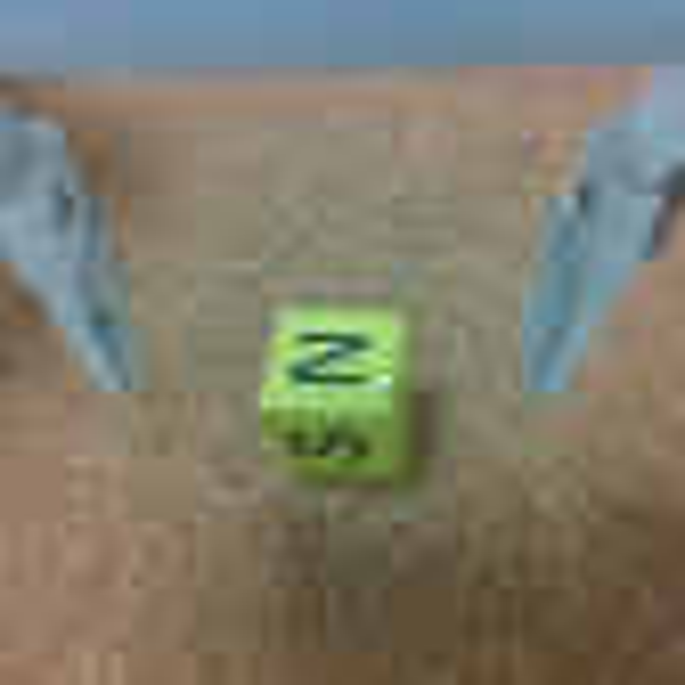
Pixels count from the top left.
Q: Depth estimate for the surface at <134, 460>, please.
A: 25.6 centimetres
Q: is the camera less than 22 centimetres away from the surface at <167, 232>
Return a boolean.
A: false
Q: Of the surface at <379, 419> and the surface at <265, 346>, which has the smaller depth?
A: the surface at <379, 419>
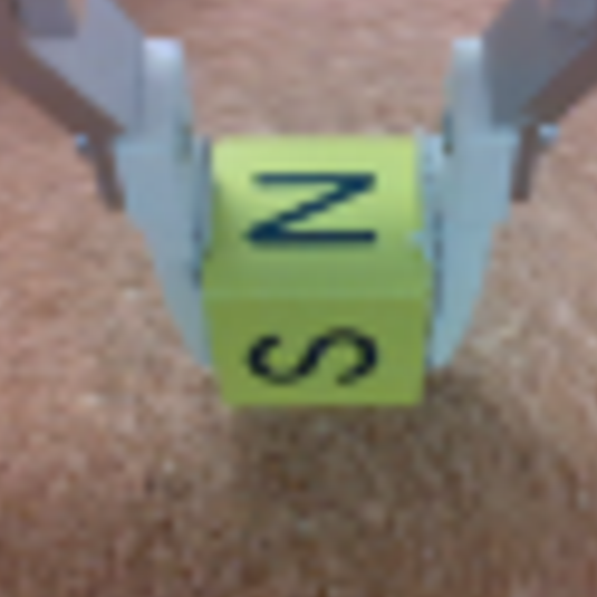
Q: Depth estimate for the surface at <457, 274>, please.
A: 17.7 centimetres
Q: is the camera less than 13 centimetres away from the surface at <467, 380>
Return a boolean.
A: false
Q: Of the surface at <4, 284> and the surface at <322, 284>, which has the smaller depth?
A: the surface at <322, 284>
